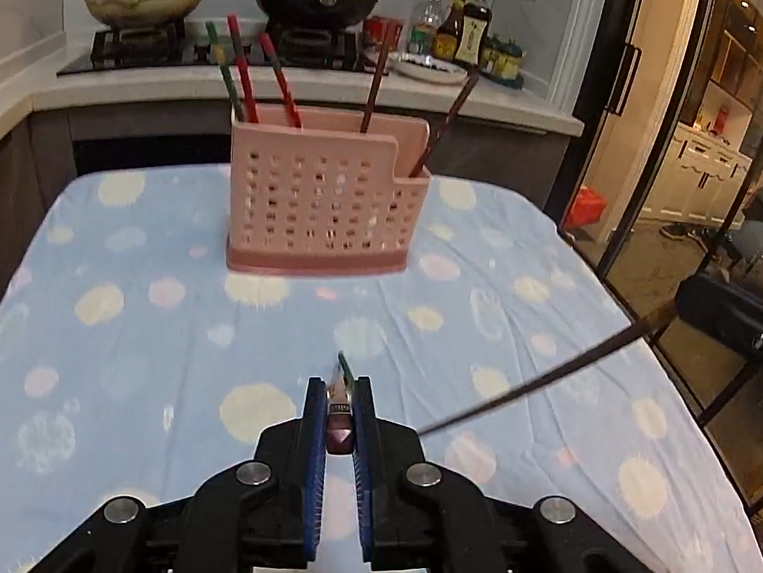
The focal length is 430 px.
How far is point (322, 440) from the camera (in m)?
0.10
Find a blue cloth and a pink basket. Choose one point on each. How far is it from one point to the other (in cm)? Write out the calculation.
Blue cloth: pixel (136, 367), depth ≈ 30.0 cm
Pink basket: pixel (324, 199), depth ≈ 37.2 cm
Gap across the image ≈ 19.7 cm
Depth gap = 37.2 − 30.0 = 7.2 cm
Total distance = √(gap across the image² + depth gap²) = √(19.7² + 7.2²) = 21.0 cm
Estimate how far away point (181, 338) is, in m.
0.33
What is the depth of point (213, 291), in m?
0.38
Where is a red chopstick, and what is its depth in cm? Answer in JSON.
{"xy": [265, 39], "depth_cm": 34.3}
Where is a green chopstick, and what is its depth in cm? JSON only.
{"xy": [215, 43], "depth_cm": 31.8}
